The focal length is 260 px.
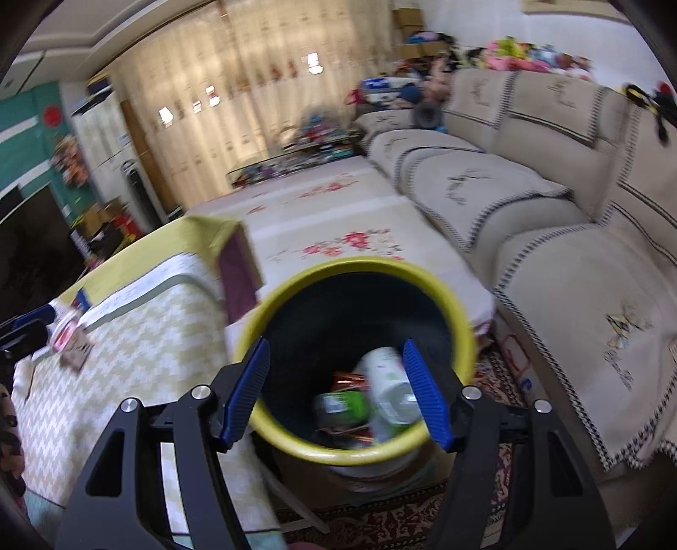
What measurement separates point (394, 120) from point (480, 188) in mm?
1206

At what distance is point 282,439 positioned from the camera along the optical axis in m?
0.172

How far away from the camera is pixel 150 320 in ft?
0.800

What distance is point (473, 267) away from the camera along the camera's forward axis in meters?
0.827

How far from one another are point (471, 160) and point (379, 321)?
100.0 centimetres

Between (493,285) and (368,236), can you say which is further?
(368,236)

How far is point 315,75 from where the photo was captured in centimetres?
200.2

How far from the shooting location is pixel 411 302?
29.4 cm

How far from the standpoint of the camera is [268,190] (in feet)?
6.636

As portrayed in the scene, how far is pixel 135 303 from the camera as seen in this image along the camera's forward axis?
27.6 centimetres

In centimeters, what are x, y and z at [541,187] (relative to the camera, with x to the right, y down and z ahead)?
(77.7, -34.1, 71.1)

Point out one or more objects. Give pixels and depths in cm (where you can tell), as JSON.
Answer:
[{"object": "yellow-rimmed trash bin", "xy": [372, 451], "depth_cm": 15.6}, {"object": "beige sofa", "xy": [529, 195], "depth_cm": 68.0}, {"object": "white cup-like container", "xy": [387, 381], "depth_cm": 29.4}, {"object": "green-labelled clear bottle", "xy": [343, 404]}]

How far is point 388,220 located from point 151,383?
1225 millimetres

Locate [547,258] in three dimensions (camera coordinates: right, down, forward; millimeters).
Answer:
(531, -47, 494)

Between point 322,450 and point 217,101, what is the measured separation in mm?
2913

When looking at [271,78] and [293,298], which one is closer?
[293,298]

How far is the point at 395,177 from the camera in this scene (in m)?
1.389

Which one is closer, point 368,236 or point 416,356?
point 416,356
